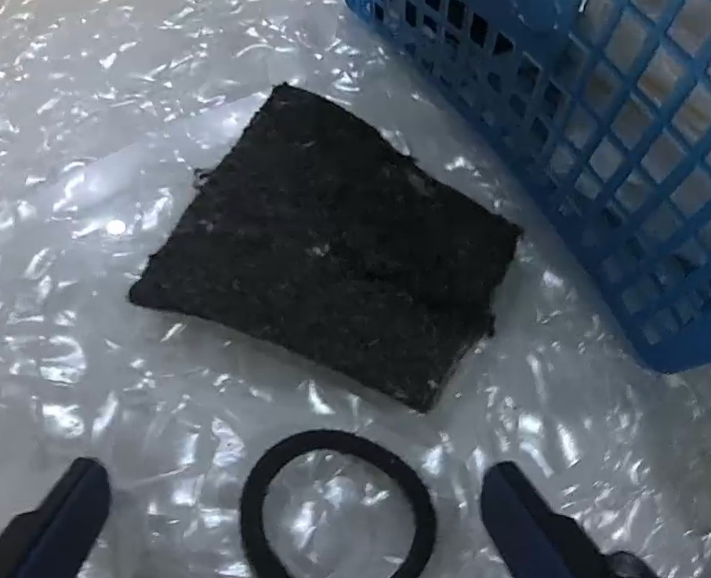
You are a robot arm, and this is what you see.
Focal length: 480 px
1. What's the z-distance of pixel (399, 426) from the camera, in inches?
4.2 in
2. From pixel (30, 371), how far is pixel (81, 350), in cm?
1.5 cm
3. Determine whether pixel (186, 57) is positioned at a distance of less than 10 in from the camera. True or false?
True
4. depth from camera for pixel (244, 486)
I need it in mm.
95 mm
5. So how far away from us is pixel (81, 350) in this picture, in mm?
102 mm
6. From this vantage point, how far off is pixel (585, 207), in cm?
12.5 cm
